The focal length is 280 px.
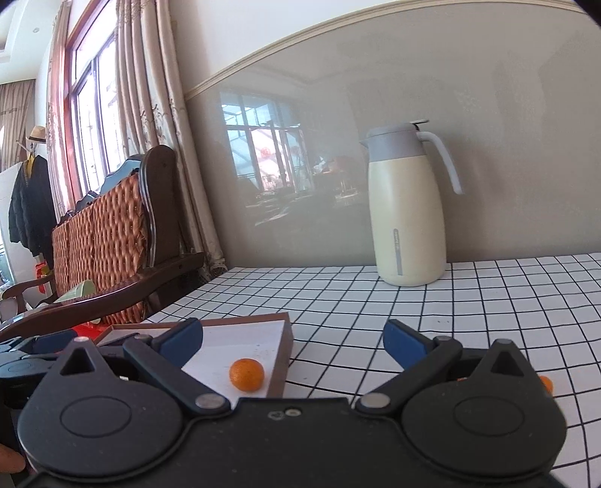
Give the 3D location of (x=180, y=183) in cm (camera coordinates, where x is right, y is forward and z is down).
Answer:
(-33.0, 75.6, -20.8)

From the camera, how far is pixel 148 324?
401 mm

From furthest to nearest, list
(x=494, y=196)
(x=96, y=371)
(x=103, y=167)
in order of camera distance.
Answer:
1. (x=103, y=167)
2. (x=494, y=196)
3. (x=96, y=371)

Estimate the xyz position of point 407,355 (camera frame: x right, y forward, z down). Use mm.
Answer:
(45, 100, 40)

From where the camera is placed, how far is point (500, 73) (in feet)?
1.116

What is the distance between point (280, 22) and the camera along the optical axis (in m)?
0.524

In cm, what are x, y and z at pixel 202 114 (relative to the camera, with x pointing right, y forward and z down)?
(-26.8, 71.6, -41.2)

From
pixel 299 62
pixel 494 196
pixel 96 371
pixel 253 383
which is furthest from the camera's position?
pixel 299 62

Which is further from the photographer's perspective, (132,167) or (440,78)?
(132,167)

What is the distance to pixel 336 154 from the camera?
576mm

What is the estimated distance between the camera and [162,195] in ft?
2.329

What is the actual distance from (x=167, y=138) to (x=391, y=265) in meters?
0.710

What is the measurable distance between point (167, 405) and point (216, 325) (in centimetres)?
34.6

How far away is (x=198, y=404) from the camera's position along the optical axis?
0.054 m

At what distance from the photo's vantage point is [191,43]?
0.672m

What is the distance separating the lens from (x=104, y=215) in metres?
0.834

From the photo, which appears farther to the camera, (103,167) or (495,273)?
(103,167)

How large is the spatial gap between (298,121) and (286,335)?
1.577 feet

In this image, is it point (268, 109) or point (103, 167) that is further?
point (103, 167)

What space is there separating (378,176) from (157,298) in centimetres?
59.4

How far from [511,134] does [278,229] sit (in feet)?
1.930

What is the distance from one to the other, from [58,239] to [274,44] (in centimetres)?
174.1

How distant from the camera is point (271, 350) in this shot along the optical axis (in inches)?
14.07
